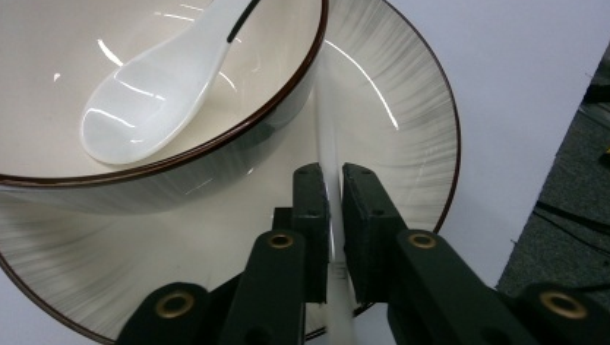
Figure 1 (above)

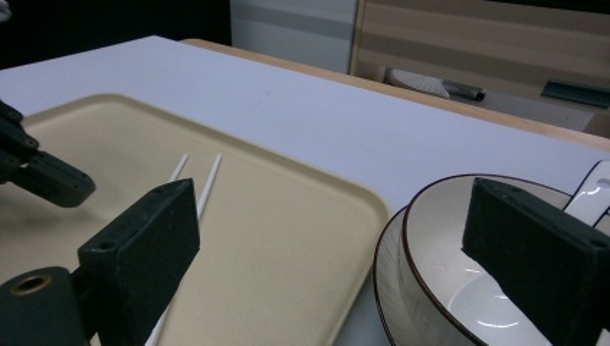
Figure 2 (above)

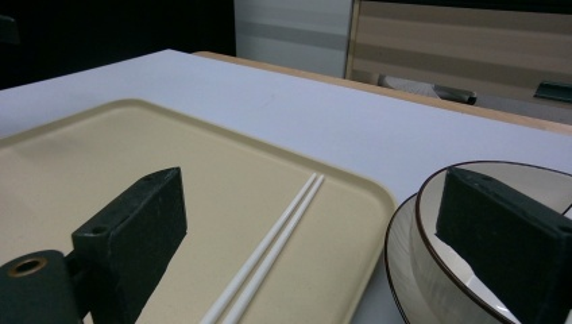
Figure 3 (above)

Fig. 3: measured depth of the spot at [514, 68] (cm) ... 108
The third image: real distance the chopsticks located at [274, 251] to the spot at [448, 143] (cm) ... 24
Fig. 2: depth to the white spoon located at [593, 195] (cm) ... 16
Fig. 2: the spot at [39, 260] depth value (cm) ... 20
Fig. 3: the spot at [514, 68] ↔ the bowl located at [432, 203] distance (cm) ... 127
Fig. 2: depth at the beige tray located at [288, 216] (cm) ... 24
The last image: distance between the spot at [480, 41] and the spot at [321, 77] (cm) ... 93
